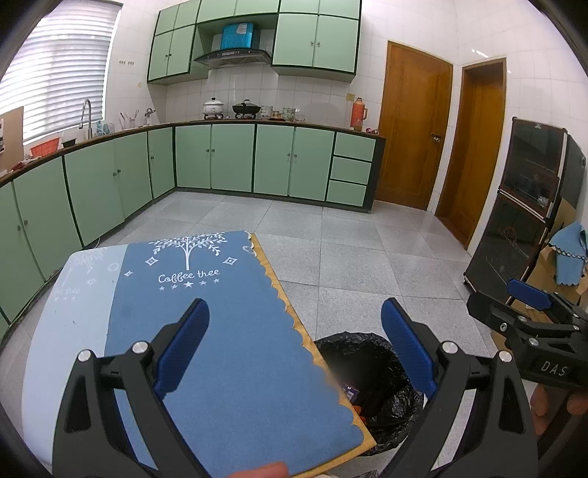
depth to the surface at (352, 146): 1.9 meters
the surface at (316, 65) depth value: 1.6 meters
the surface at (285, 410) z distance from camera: 0.2 meters
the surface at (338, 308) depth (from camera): 1.1 meters
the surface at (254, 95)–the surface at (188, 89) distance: 0.9 meters
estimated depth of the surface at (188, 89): 2.1 meters
